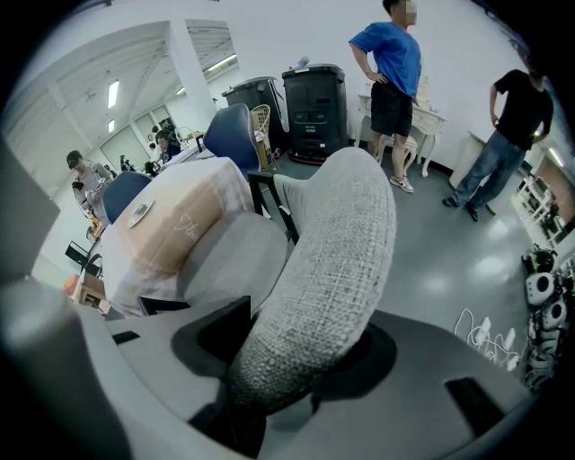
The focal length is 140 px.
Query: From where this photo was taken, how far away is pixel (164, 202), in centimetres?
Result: Approx. 36.1 centimetres.
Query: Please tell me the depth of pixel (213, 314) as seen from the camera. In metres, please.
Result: Approx. 0.064 metres.
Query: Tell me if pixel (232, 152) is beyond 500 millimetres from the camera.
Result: Yes.
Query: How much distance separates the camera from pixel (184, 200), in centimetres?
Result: Approx. 34.1 centimetres.
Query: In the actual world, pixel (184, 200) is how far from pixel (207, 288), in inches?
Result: Approx. 11.2 inches.
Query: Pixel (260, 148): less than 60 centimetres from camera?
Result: No.
